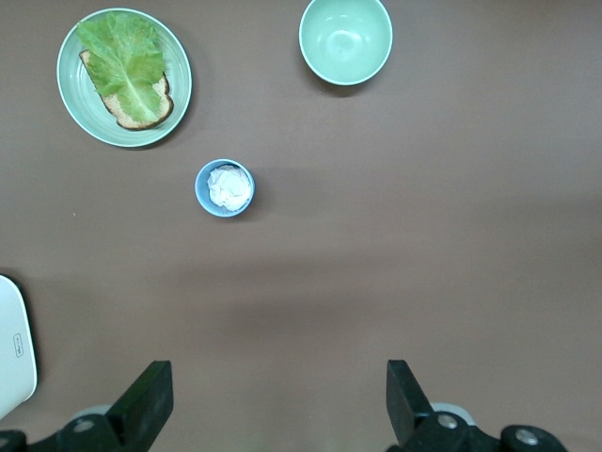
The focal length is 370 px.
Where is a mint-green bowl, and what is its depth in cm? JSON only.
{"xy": [345, 35], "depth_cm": 55.6}
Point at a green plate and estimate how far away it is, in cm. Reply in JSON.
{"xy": [85, 105], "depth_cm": 55.7}
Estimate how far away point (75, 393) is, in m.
0.64
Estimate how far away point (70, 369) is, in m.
0.64
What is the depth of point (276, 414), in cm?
66.0
